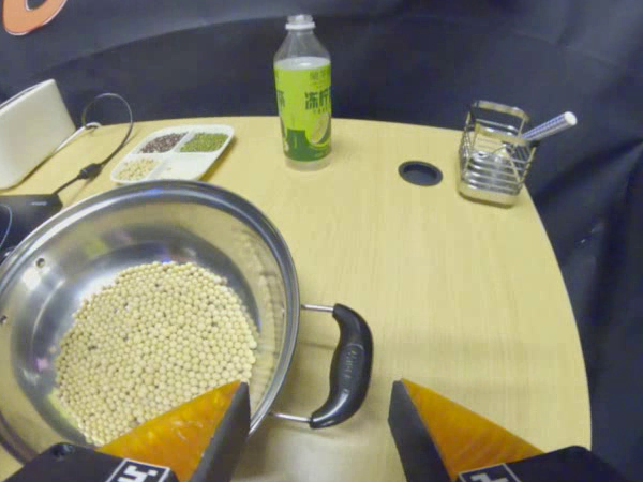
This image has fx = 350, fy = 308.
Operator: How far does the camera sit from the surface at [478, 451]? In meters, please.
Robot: about 0.077 m
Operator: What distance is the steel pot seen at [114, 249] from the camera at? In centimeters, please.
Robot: about 28.9 cm
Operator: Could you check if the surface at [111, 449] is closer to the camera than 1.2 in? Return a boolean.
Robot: false
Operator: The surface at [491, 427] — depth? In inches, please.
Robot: about 3.6 in
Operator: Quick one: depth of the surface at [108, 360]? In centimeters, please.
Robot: about 22.7 cm
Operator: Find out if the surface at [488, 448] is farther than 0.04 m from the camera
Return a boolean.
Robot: true
